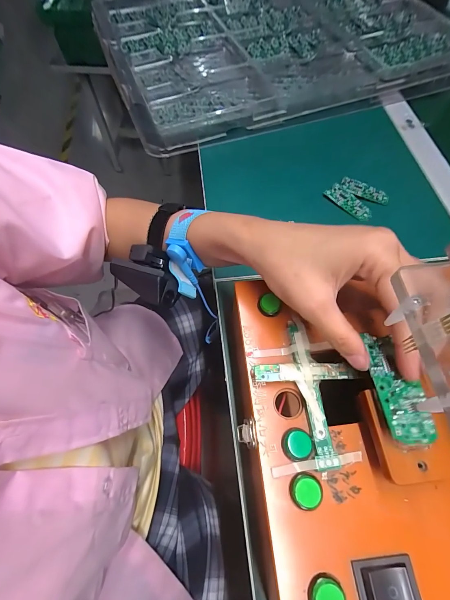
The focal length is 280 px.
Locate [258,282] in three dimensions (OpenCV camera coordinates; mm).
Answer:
(26, -12, 220)

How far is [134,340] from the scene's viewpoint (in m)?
0.430

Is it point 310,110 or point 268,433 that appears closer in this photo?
point 268,433

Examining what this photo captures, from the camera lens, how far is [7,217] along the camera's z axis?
0.645 feet

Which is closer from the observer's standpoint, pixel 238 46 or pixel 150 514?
pixel 150 514

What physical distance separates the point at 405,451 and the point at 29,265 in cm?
28.2

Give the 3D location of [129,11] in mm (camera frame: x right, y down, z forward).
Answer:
(-172, -518, 534)

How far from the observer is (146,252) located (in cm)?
23.4

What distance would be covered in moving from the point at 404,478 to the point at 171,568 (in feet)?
1.127

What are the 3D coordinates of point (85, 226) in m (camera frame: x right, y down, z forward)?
(-0.118, -0.061, 0.244)

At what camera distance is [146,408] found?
0.974 ft

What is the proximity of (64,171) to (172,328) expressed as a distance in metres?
0.295

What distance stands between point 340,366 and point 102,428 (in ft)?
0.627

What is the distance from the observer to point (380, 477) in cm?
15.9

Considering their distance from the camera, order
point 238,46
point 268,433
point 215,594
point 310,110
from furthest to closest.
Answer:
1. point 238,46
2. point 310,110
3. point 215,594
4. point 268,433

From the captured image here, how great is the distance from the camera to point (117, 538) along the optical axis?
0.813ft

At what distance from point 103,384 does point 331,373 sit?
187mm

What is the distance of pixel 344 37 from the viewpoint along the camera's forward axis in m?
0.479

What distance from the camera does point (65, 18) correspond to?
0.962m

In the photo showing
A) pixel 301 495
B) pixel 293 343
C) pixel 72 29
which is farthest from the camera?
pixel 72 29

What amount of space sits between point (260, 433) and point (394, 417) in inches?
2.96

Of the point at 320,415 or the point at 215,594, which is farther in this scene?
the point at 215,594

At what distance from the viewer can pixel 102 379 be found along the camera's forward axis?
24.7cm
